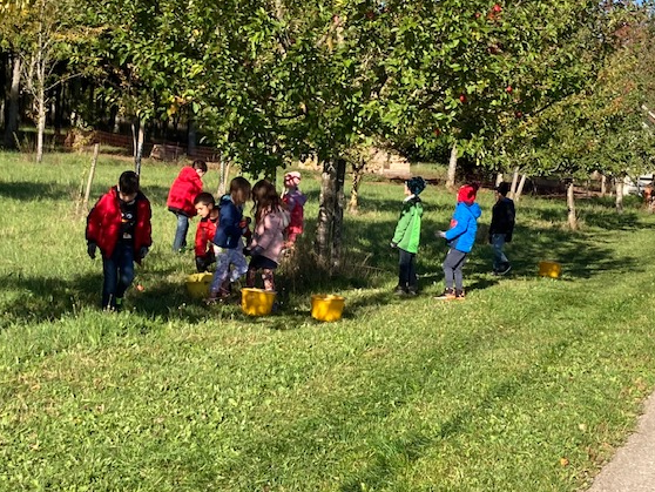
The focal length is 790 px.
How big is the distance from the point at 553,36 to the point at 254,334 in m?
5.39

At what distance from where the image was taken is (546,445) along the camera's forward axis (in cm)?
529

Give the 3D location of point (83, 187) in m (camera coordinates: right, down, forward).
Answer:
(-6.33, -1.53, 20.51)

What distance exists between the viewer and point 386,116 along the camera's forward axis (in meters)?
8.24

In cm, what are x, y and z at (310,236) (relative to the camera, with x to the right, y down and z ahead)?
(-29, -16, 1358)

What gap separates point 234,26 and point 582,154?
17.0 m

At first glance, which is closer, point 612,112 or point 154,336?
point 154,336

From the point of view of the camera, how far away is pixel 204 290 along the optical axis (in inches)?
366

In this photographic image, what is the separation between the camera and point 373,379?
653 cm

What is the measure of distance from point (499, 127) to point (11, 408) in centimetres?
760

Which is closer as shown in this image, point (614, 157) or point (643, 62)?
point (614, 157)

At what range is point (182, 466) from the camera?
4.58 meters

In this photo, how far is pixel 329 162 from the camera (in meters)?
11.1

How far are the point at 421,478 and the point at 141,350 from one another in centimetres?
312

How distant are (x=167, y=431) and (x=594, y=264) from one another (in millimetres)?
13163

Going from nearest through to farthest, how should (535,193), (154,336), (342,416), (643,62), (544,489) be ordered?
(544,489), (342,416), (154,336), (643,62), (535,193)

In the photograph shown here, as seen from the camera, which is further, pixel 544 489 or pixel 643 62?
pixel 643 62

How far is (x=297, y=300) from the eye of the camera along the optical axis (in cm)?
985

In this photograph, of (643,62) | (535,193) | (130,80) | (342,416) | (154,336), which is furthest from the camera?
(535,193)

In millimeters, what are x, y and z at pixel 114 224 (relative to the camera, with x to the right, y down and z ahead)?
(-2107, -209, 7806)

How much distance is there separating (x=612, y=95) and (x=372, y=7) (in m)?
15.5

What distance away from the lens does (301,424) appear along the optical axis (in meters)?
5.37

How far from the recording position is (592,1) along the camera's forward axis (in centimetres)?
1093
